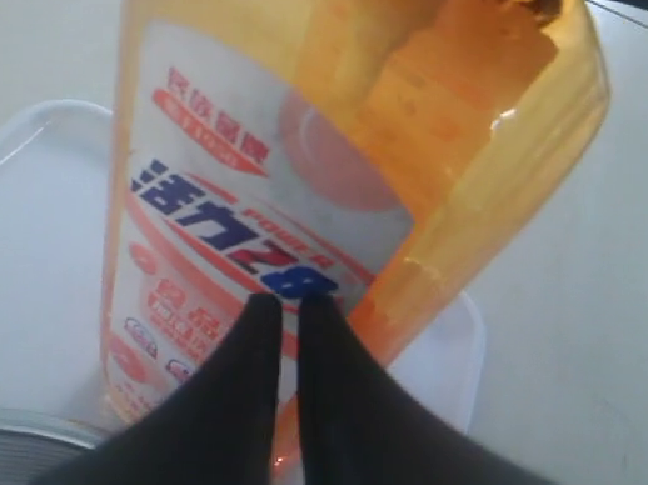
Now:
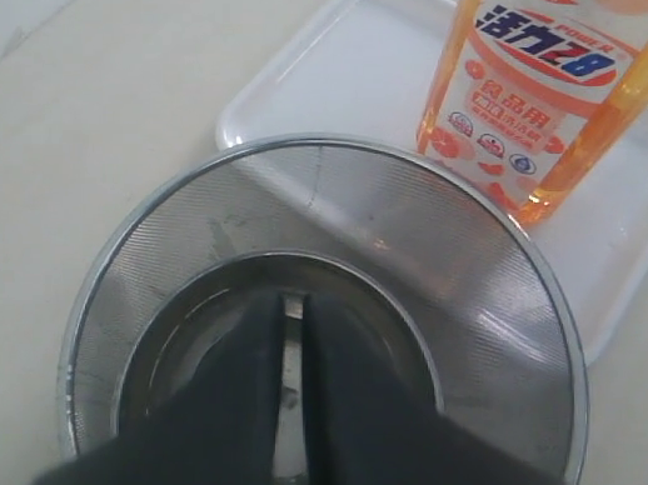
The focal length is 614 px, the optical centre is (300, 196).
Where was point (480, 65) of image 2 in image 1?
[150, 254]
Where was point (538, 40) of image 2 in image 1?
[222, 229]
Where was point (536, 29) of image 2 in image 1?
[215, 210]
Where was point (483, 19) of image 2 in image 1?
[139, 180]
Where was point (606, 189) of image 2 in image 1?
hidden
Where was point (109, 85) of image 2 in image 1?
out of view
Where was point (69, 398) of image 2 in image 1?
out of view
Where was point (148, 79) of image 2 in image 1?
out of view
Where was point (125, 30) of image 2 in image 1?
out of view
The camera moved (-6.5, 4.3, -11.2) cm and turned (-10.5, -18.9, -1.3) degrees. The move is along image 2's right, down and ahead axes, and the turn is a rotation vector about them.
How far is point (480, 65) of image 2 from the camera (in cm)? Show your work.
In image 1: (150, 254)
Lens distortion: small
With the camera's turn undone = (150, 254) rotated by (10.5, 18.9, 1.3) degrees = (356, 139)
Disparity in x = 356 - 480 = -124 px
Pixels from centre = 356 - 300 = 56 px
Depth = (focal length · move right - pixels from centre · move ahead) / disparity = (614 · (-6.5) - 56 · (-11.2)) / (-124) = (-3991 - (-627.2)) / (-124) = -3363.8 / (-124) = 27.1 cm
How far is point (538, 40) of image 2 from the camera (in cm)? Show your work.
In image 1: (222, 229)
Lens distortion: small
With the camera's turn undone = (222, 229) rotated by (10.5, 18.9, 1.3) degrees = (428, 115)
Disparity in x = 428 - 538 = -110 px
Pixels from centre = 428 - 300 = 128 px
Depth = (focal length · move right - pixels from centre · move ahead) / disparity = (614 · (-6.5) - 128 · (-11.2)) / (-110) = (-3991 - (-1433.6)) / (-110) = -2557.4 / (-110) = 23.2 cm
